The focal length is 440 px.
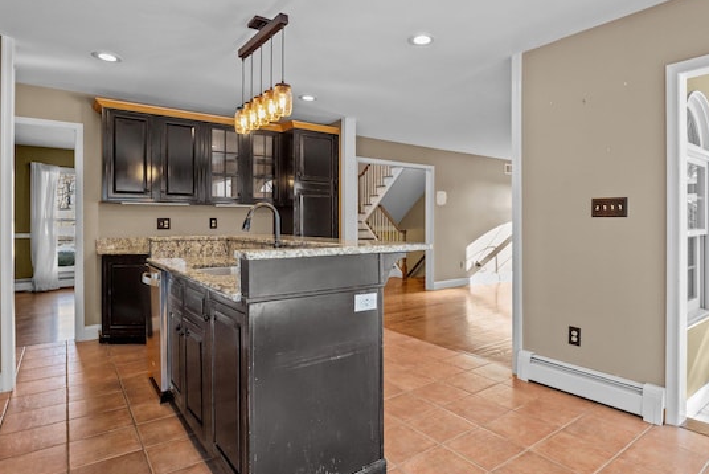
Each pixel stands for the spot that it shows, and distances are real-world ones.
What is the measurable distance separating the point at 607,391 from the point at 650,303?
0.63 metres

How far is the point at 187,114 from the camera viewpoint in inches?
187

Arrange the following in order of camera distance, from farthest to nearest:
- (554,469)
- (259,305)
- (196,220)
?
(196,220) > (554,469) > (259,305)

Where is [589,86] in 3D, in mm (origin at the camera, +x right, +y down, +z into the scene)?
(1561, -998, 2793)

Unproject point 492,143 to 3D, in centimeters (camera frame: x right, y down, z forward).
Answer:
(224, -151, 691)

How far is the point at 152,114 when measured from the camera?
4.58m

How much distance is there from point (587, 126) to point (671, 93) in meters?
0.50

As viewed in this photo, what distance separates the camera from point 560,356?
3.02m

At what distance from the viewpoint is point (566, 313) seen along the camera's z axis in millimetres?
2972

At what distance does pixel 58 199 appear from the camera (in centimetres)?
799

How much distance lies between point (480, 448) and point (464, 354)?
162cm

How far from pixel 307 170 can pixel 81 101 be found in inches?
93.2

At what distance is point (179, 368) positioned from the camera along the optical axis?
8.65ft

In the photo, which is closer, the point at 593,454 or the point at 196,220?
the point at 593,454

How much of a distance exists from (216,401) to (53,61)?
126 inches

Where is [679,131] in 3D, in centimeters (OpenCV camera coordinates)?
(186, -60, 238)

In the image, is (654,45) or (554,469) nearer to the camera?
(554,469)

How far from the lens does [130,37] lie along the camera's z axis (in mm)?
3141

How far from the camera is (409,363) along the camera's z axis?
3.67 meters

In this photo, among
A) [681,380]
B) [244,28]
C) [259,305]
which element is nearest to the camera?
[259,305]

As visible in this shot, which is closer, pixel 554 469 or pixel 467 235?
pixel 554 469

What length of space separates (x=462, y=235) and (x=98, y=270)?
556 centimetres

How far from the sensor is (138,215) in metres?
4.88
